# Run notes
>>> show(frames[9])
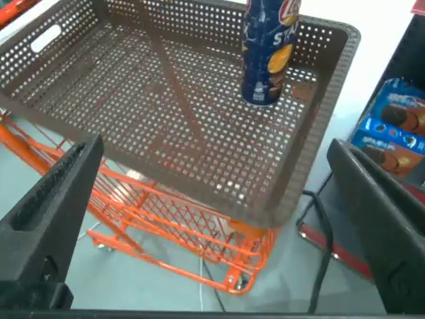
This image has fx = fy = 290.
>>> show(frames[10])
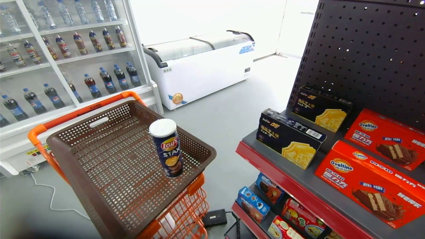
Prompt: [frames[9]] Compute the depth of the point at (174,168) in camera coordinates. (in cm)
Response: 41.2

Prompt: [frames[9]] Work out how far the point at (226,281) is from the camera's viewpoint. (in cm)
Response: 97.0

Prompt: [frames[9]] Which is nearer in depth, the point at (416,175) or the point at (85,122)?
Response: point at (85,122)

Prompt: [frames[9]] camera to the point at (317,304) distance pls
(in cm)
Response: 99.0

